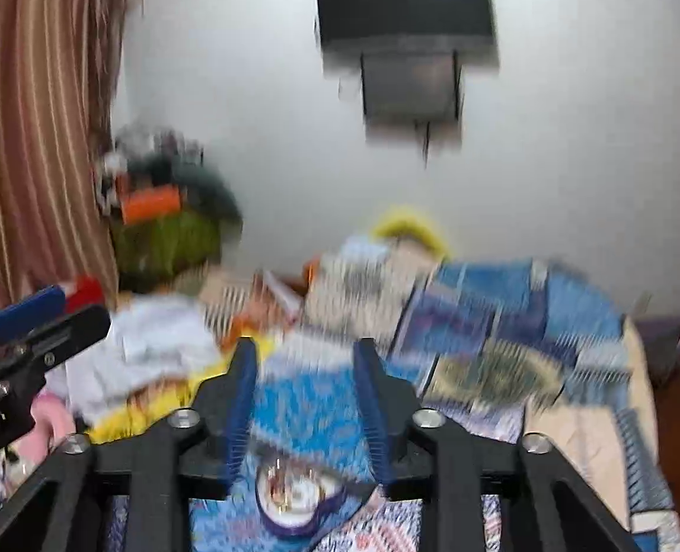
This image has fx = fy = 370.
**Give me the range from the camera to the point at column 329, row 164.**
Roughly 5.3 feet

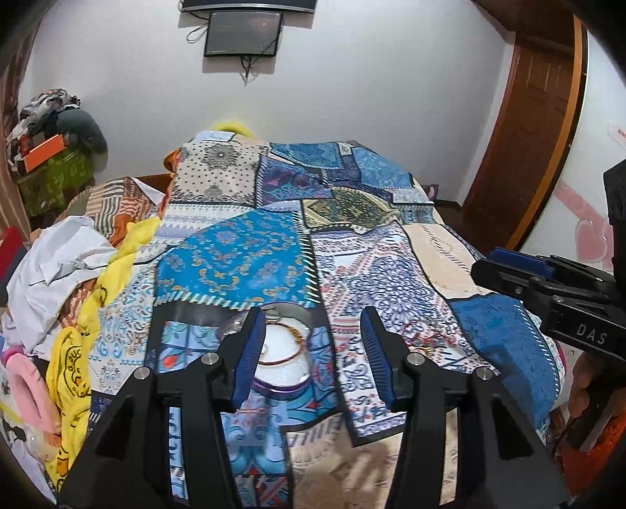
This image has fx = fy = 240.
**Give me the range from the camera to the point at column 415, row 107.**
Roughly 4.5 feet

